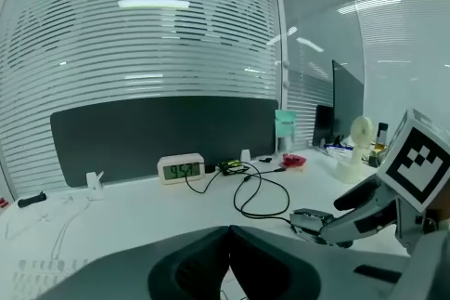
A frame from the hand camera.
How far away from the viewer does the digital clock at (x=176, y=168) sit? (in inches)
15.7 in

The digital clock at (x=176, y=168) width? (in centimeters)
7.9 cm

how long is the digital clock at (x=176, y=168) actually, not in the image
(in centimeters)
13.9 cm

